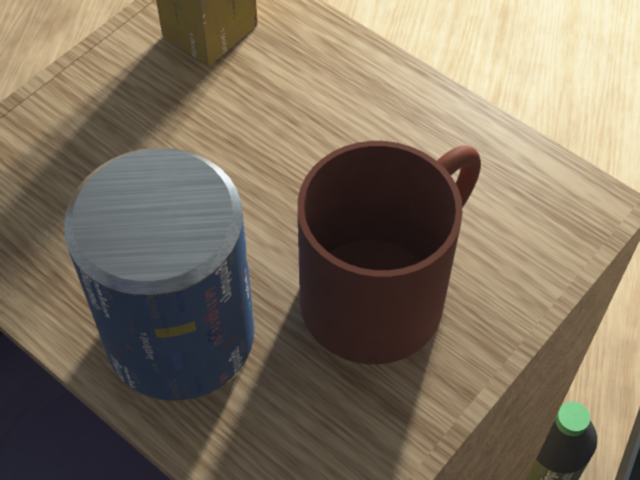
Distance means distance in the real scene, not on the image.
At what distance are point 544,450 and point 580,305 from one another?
503 mm

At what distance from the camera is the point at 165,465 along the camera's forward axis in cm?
49.1

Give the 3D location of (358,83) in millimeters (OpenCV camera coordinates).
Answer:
(23, -92, 619)

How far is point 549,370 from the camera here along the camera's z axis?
606 mm

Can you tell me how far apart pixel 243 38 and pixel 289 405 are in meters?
0.242

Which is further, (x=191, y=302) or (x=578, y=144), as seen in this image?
(x=578, y=144)

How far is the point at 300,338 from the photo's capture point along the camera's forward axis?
0.528 metres

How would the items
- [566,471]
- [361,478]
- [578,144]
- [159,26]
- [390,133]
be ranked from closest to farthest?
[361,478] → [390,133] → [159,26] → [566,471] → [578,144]

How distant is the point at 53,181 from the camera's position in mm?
580

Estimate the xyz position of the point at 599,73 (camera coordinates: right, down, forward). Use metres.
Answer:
(0.381, -0.227, 1.438)

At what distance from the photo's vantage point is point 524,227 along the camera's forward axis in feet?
1.852

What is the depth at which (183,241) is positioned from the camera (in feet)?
1.404

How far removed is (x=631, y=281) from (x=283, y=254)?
806 millimetres

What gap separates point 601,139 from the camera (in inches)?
54.16

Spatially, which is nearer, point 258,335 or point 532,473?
point 258,335

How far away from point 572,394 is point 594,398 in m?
0.024

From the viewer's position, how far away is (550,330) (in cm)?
53.0
